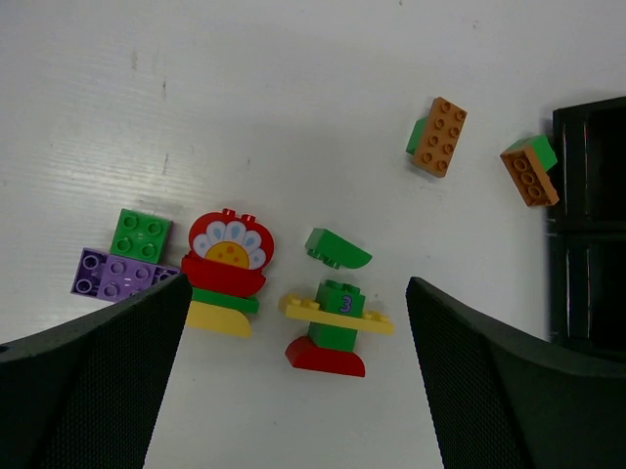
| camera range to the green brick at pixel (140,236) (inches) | 10.3 |
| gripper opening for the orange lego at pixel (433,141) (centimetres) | 3.8 |
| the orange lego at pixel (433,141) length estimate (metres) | 0.063 |
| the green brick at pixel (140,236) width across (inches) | 1.3 |
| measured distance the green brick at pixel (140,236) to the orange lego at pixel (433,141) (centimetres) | 24.9 |
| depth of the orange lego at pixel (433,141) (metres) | 0.332 |
